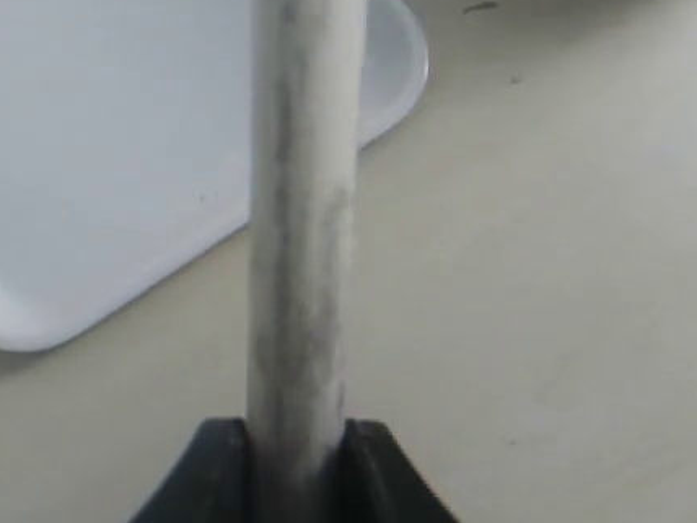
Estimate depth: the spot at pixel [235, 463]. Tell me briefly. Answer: 10cm from the camera.
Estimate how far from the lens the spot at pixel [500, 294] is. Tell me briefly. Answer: I'd say 30cm.
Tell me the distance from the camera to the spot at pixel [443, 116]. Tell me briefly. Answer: Around 31cm.
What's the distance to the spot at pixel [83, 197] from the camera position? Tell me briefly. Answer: Its depth is about 28cm.
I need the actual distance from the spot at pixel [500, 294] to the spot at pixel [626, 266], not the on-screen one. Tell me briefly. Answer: It comes to 5cm.
